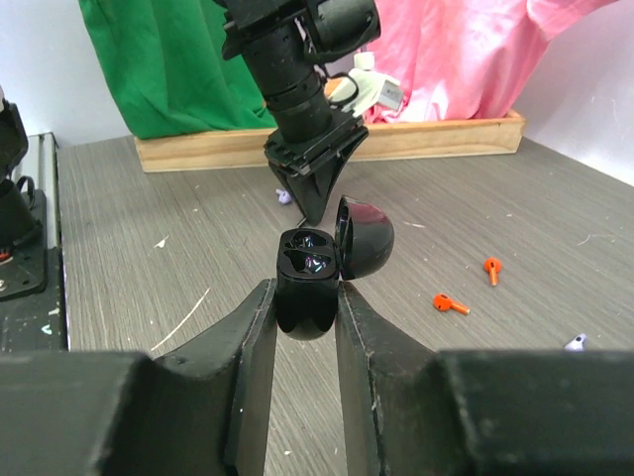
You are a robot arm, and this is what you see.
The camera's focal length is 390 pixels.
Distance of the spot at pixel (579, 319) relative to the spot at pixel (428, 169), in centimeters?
28.9 centimeters.
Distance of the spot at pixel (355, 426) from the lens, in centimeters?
7.9 centimeters.
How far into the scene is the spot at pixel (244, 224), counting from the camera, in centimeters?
46.1 centimeters.
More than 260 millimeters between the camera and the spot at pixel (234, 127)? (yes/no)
Yes.
